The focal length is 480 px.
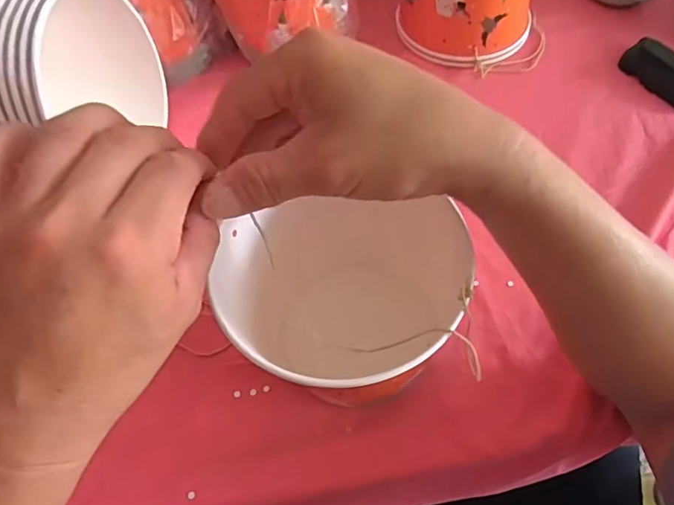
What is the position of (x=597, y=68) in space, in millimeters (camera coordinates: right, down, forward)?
(308, -215, 541)

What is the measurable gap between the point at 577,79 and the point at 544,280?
37.0cm

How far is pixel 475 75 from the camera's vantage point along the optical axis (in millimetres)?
551

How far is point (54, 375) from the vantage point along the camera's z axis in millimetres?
205

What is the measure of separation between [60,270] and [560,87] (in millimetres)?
529

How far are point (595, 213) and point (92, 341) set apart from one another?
23.9 cm

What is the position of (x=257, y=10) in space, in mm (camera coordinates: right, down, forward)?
(-72, -240, 533)

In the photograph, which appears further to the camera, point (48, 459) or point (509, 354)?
point (509, 354)

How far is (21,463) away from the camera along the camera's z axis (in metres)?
0.207

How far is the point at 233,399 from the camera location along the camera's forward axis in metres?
0.396

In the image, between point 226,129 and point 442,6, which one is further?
point 442,6

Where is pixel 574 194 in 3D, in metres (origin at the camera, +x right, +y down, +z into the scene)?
(0.121, -0.029, 0.228)

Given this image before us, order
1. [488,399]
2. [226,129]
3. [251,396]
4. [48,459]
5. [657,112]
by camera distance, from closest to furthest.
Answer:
[48,459] < [226,129] < [488,399] < [251,396] < [657,112]

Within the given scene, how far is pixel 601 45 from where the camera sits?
22.16 inches

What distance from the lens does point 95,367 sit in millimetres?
209

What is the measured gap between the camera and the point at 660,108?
1.653 ft

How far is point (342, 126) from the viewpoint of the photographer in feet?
0.713

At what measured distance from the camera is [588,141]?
487mm

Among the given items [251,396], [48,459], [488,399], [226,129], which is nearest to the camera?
[48,459]

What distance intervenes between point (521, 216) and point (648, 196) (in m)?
0.290

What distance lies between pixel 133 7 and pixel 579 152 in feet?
1.489

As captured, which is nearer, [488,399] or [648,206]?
[488,399]

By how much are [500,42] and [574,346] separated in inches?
15.94
